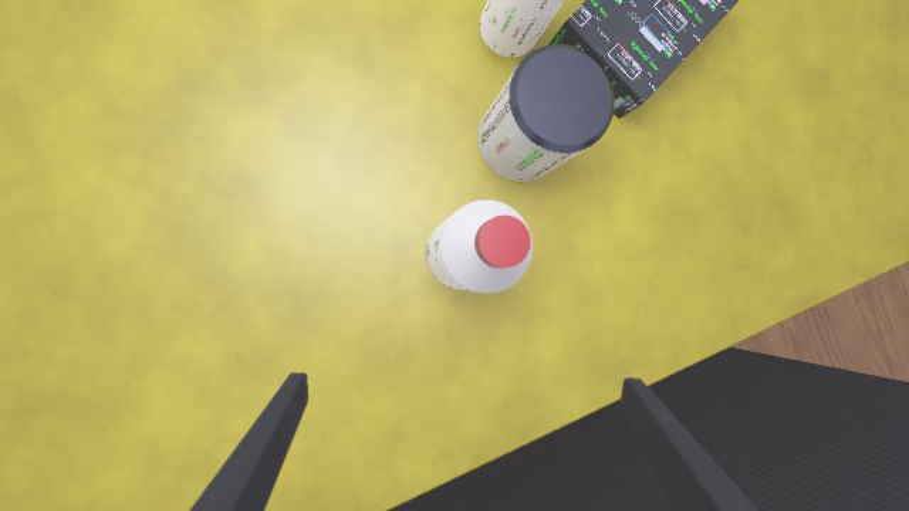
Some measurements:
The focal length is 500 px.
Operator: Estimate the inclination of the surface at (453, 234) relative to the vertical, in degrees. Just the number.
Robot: 31
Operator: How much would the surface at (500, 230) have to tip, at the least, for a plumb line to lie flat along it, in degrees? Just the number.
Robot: 90
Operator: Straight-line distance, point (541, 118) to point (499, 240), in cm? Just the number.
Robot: 9.9
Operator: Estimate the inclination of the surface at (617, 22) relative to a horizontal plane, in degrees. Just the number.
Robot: 0
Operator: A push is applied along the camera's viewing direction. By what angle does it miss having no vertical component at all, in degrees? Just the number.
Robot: 81
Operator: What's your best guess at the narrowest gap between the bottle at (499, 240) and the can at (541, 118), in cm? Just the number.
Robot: 4.4
